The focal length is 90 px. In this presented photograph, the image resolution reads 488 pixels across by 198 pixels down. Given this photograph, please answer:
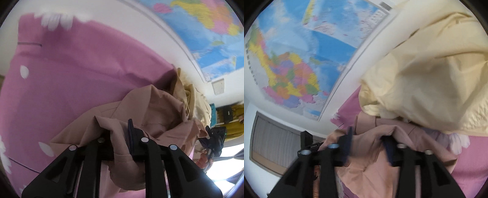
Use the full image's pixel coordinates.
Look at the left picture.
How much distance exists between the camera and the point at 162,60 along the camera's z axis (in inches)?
10.45

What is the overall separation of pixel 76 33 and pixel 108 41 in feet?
0.289

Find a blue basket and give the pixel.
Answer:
(212, 112)

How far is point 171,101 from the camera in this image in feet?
0.772

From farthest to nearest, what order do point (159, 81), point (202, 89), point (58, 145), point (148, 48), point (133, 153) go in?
1. point (202, 89)
2. point (159, 81)
3. point (148, 48)
4. point (58, 145)
5. point (133, 153)

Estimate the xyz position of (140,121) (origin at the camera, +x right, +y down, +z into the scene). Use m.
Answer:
(0.036, 0.047, 0.193)

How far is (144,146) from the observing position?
72 millimetres

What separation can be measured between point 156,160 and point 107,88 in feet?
0.611

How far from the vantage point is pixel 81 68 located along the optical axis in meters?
0.196

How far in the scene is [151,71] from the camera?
0.303m

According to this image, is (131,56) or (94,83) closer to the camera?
(94,83)

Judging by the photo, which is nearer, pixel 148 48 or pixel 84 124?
pixel 84 124

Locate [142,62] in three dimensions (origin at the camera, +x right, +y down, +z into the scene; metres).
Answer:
(0.060, -0.112, 0.268)

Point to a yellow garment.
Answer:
(234, 124)

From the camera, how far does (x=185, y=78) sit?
0.907 feet

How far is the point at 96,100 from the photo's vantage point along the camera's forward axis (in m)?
0.194

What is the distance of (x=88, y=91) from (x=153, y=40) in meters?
0.226

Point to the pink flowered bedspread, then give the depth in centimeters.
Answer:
(68, 79), 16.9 centimeters

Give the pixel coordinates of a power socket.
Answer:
(219,86)

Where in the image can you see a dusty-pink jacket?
[146, 109]

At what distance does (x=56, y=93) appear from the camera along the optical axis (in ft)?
0.490

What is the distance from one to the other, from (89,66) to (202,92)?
0.685 metres
